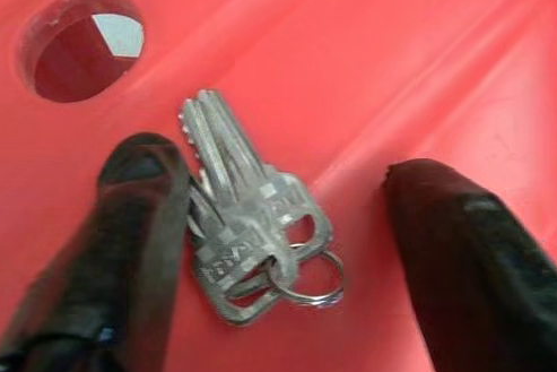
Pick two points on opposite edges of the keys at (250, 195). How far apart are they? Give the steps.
Physical span ≈ 4.5 cm
Edge pixels: (230, 108), (276, 301)
Span in the image = sqrt((276 - 230)^2 + (301 - 108)^2) = 198 px
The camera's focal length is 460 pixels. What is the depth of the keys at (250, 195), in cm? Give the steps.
Depth = focal length * physical span / span in the image = 460 * 4.5 / 198 = 10.5 cm
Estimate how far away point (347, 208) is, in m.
0.102
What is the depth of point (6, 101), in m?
0.107
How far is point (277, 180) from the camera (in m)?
0.100
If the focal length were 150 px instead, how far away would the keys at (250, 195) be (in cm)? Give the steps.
Depth = focal length * physical span / span in the image = 150 * 4.5 / 198 = 3.4 cm
